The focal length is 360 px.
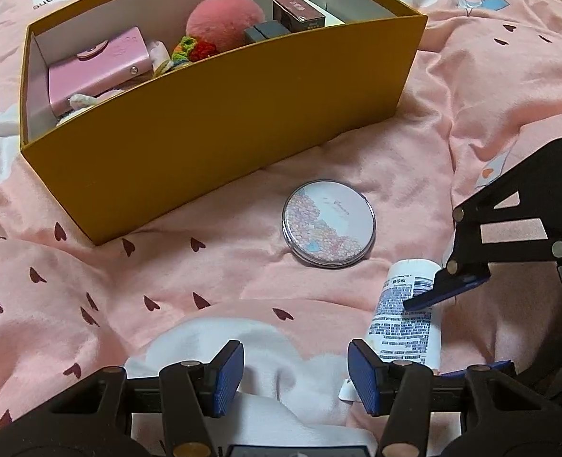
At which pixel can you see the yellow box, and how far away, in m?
[224, 135], 0.239 m

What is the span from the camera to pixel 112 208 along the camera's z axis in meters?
0.23

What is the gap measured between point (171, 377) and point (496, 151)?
30.3 cm

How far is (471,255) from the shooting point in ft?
0.53

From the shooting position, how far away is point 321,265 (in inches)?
10.14

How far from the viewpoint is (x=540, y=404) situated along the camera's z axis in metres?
0.06

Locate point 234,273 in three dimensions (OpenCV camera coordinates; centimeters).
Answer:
(-3.4, 3.2, 25.6)

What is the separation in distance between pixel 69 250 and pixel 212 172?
4.82 inches

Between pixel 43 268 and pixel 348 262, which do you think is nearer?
pixel 43 268

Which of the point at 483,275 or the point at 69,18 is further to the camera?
the point at 69,18

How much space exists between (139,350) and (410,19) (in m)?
0.30

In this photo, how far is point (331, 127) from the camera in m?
0.29

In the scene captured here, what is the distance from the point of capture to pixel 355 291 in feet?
0.82

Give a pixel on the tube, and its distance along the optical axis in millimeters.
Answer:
[406, 316], 209 millimeters

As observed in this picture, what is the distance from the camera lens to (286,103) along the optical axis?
24.4cm

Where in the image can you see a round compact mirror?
(328, 223)

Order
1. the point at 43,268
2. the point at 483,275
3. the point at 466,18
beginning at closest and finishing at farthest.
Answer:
the point at 483,275
the point at 43,268
the point at 466,18

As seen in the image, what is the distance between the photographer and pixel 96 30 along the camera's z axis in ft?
0.96

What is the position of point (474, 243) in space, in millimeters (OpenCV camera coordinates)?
(97, 6, 160)

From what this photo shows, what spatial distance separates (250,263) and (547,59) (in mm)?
329
